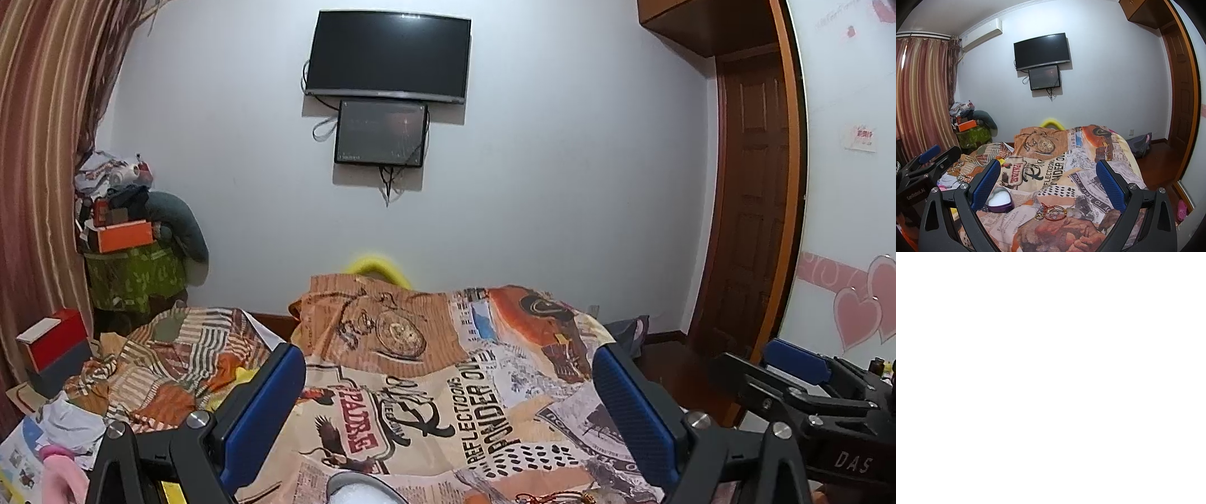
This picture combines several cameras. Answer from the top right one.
Question: Can you tell how far the surface at (1036, 82) is from the camera?
Answer: around 146 cm

Question: Depth to the surface at (1129, 69), please.
Answer: around 121 cm

Question: Which one's further back, the surface at (996, 220) or the surface at (1011, 66)?
Answer: the surface at (1011, 66)

Question: Which of these two is further from the camera: the surface at (987, 180), the surface at (1116, 86)?
Answer: the surface at (1116, 86)

Question: Determine whether the surface at (1040, 195) is located at a distance greater than 14 cm from the camera. (yes/no)
Answer: yes

Question: distance from the surface at (1040, 195) to the surface at (1011, 66)?
Answer: around 170 cm

